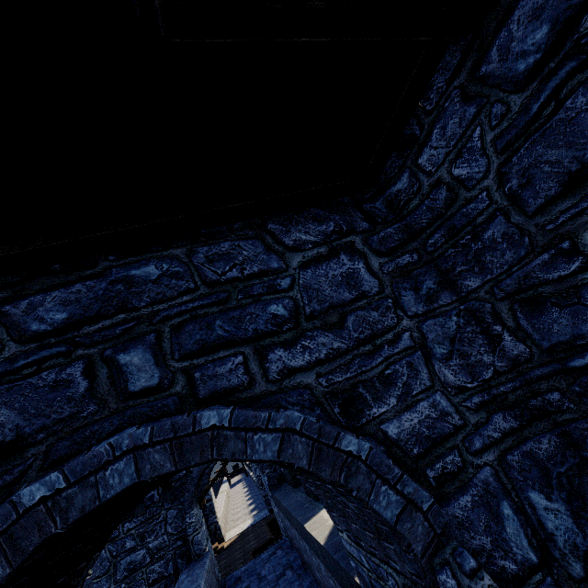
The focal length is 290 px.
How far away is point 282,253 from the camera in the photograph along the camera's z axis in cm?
273

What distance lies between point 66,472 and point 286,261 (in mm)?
2053

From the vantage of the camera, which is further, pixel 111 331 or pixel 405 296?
pixel 405 296

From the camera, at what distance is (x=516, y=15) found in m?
1.84

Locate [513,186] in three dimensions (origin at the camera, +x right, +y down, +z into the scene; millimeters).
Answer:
(1604, -790, 2152)

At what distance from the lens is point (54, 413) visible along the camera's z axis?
72.1 inches

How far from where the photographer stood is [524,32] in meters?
1.83

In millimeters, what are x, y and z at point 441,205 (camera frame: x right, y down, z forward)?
(1368, -822, 2727)

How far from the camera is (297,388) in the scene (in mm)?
2174

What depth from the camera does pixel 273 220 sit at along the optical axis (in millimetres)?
2893

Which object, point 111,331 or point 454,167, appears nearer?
point 111,331

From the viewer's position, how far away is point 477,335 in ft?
8.48

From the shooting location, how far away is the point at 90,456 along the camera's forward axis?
1.69 meters

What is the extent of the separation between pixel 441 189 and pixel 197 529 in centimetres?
1344

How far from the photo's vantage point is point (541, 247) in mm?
2113

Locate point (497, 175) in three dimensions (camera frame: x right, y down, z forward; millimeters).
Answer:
(1538, -899, 2223)

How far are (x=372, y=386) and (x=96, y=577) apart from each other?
13.7 metres

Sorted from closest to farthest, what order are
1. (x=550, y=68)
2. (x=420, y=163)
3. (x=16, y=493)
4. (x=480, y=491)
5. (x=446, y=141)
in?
1. (x=16, y=493)
2. (x=550, y=68)
3. (x=480, y=491)
4. (x=446, y=141)
5. (x=420, y=163)

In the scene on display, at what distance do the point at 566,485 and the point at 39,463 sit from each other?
353 centimetres

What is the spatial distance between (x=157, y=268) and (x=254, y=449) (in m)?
1.58

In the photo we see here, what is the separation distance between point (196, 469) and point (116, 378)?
1188 cm

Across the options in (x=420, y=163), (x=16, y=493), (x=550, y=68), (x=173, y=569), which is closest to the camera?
(x=16, y=493)

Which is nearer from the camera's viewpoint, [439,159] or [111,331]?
[111,331]
